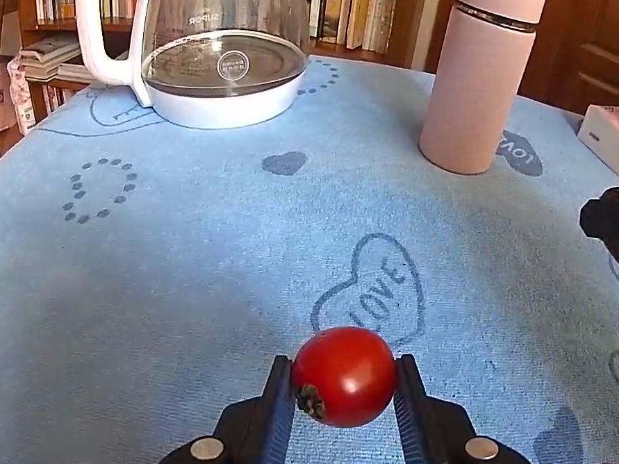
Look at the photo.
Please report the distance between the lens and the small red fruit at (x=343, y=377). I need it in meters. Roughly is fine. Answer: 0.11 m, roughly.
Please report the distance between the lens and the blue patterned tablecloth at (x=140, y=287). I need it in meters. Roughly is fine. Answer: 0.20 m, roughly.
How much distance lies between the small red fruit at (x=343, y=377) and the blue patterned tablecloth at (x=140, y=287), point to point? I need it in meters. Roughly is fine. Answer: Around 0.14 m, point to point.
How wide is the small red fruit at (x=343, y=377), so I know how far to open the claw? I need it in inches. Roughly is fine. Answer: About 1 in, judging by the image.
